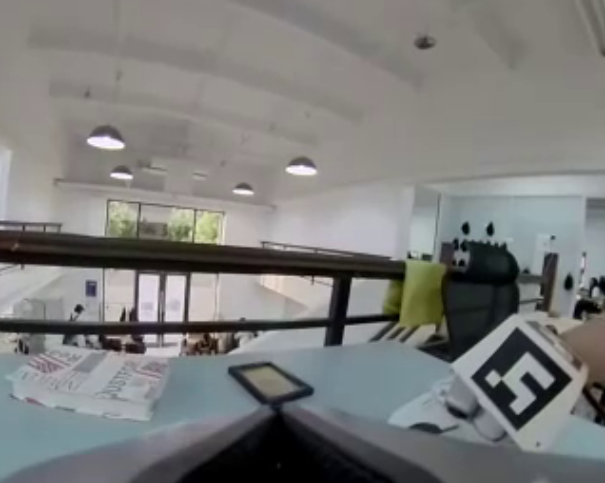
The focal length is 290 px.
- Give the depth of the magazine at (94, 379) relative to the camera. A rough figure will do.
- 1 foot
- Quick check: how far is the point at (105, 289) from the magazine at (94, 379)? A rough figure will do.
- 22 feet
- Tell me how far into the scene the point at (40, 101) sits, measured from the camera. A rough figure will do.
- 12 feet
- Find the difference in distance from the camera, the point at (105, 289) versus the point at (495, 297). A rough figure will do.
- 15 feet
- depth of the point at (16, 185)
A rough figure will do.
- 11 feet
- Is the point at (491, 352) or is the point at (67, 37) the farther one from the camera?
- the point at (67, 37)
- Where along the depth axis is the point at (227, 31), counting from the camera? A rough figure will do.
- 10 feet
